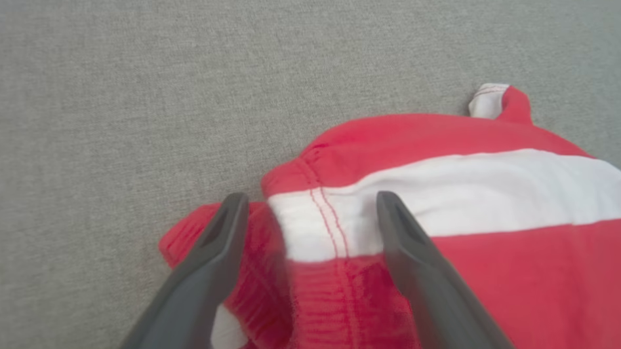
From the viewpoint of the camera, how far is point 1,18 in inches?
6.01

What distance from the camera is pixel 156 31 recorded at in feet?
0.55

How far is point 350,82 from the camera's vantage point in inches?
7.25

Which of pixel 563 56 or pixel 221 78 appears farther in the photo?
pixel 563 56

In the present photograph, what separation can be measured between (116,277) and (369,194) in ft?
0.34

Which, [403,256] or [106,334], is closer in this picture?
[403,256]

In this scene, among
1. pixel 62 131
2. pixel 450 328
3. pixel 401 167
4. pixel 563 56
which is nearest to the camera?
pixel 450 328

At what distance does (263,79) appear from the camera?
171 millimetres

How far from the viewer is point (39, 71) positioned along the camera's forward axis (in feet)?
0.48

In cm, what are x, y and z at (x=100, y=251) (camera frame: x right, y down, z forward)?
(-8.3, 3.1, 12.7)

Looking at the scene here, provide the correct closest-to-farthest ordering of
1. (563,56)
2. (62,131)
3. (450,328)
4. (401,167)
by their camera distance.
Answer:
(450,328), (401,167), (62,131), (563,56)

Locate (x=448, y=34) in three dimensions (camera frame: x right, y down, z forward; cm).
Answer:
(9.7, -9.9, 22.2)

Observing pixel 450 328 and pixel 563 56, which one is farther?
pixel 563 56

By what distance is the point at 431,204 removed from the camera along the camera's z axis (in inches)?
4.32

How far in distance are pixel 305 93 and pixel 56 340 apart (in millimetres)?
150

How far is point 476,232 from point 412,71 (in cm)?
12.4

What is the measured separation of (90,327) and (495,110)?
0.22 meters

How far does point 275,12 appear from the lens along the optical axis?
190 mm

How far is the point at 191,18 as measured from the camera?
17.5 centimetres

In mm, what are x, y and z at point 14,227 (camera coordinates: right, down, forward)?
(-115, 21, 123)

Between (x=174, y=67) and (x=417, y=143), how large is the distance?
0.403 feet

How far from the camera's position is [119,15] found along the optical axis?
6.53 inches

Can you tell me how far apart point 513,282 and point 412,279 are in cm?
5.9
